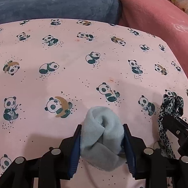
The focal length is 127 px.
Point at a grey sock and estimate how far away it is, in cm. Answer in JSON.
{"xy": [102, 133], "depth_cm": 9.5}
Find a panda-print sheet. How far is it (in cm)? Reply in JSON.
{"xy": [59, 59], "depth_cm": 19.6}
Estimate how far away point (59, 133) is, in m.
0.144
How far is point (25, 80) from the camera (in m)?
0.164
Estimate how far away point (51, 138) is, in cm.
13.8
